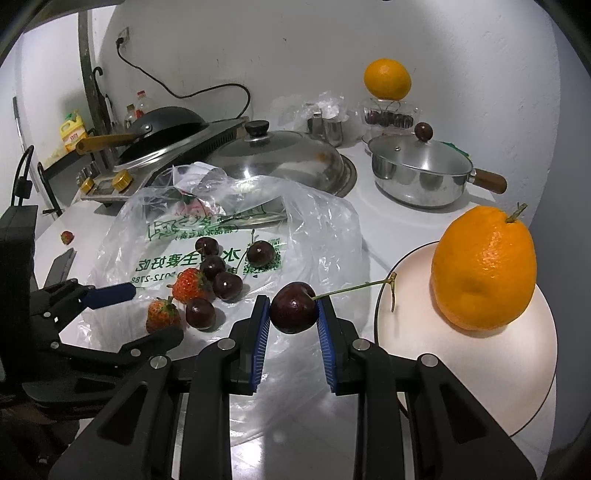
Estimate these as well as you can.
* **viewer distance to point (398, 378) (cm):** 6
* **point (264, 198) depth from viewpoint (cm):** 23
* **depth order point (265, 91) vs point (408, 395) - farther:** point (265, 91)
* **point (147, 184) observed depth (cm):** 31
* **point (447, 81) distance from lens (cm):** 35
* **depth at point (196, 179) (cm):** 27
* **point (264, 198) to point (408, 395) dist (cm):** 21
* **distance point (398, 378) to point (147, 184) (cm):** 39
